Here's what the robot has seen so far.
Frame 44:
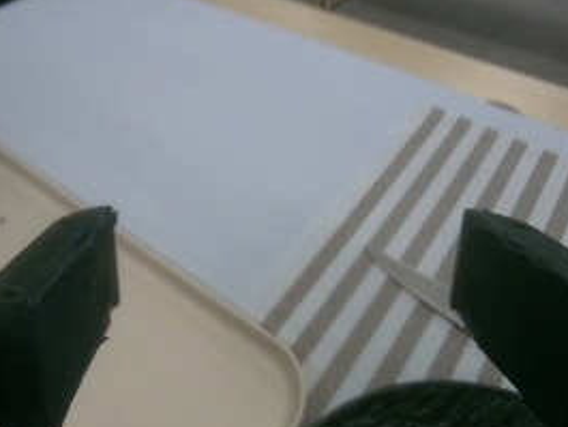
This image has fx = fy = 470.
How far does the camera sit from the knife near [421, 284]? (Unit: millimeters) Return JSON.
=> {"answer_mm": 298}
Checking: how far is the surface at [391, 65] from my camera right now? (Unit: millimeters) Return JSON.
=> {"answer_mm": 464}
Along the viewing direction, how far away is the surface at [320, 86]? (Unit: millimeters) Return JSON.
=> {"answer_mm": 431}
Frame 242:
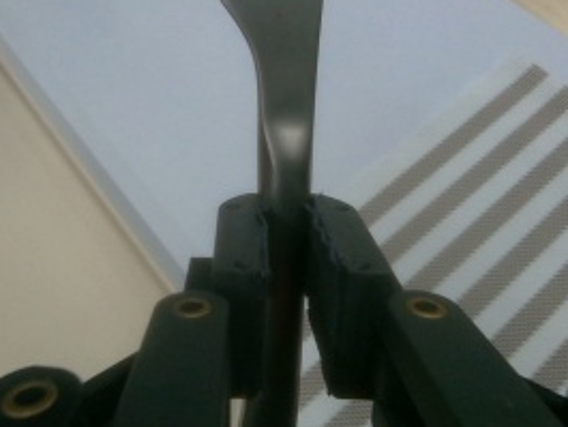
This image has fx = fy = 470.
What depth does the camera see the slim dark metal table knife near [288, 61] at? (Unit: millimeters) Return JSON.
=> {"answer_mm": 88}
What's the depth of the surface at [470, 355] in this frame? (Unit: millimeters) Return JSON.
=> {"answer_mm": 63}
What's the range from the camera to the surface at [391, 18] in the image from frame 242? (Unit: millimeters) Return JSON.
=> {"answer_mm": 322}
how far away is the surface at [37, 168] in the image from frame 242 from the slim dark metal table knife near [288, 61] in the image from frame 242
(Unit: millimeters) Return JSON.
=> {"answer_mm": 232}
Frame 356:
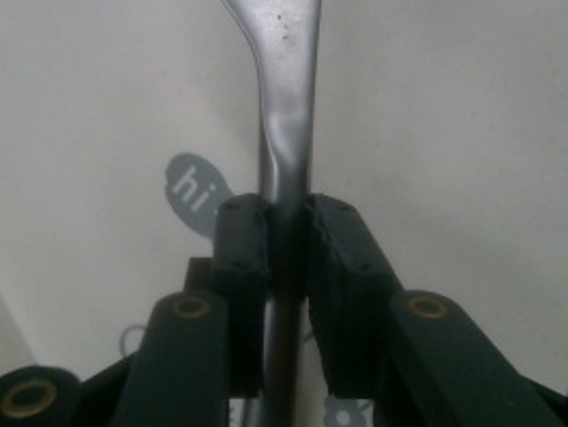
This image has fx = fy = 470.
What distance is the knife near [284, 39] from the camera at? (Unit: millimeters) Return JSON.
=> {"answer_mm": 87}
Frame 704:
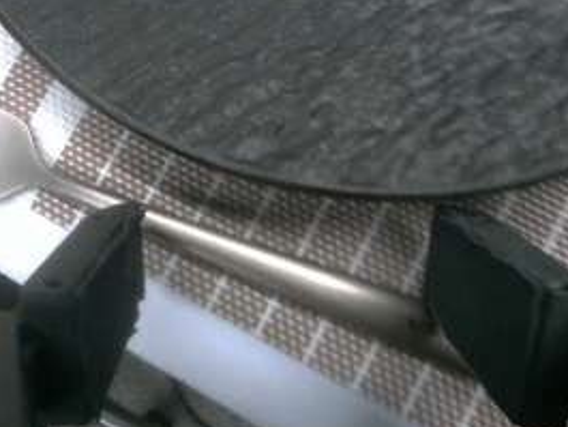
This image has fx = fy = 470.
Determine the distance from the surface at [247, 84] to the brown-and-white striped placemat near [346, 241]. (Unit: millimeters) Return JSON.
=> {"answer_mm": 45}
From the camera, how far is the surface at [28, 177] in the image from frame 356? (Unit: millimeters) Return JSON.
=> {"answer_mm": 154}
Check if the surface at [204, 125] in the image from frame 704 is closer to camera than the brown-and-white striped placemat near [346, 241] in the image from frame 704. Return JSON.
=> {"answer": true}
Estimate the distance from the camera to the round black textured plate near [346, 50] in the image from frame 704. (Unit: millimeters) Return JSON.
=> {"answer_mm": 103}
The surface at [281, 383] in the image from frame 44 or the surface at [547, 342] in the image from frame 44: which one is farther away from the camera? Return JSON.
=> {"answer": "surface at [281, 383] in the image from frame 44"}
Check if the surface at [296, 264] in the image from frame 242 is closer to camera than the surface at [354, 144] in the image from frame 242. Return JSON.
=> {"answer": true}
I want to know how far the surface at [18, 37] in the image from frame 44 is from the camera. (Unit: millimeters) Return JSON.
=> {"answer_mm": 479}
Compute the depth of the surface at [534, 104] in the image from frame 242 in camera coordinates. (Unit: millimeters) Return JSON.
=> {"answer_mm": 292}
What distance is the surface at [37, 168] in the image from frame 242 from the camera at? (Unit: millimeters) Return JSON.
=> {"answer_mm": 265}
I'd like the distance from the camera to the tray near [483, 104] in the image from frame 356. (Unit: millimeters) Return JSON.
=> {"answer_mm": 128}
